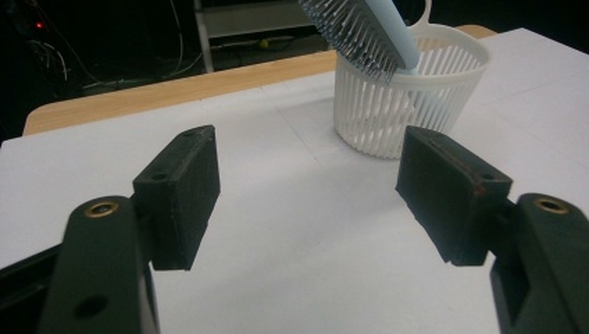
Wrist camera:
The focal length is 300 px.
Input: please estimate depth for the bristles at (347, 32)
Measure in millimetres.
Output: around 199 millimeters
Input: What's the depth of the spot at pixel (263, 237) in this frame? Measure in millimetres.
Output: around 236 millimeters
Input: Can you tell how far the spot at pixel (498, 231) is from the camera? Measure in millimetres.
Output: around 76 millimeters
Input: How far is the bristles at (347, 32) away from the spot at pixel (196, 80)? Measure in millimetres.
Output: around 304 millimeters
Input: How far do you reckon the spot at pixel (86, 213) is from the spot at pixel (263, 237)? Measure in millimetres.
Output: around 173 millimeters
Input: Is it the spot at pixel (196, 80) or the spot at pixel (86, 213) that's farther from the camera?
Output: the spot at pixel (196, 80)
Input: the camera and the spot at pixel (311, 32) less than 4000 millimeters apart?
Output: yes
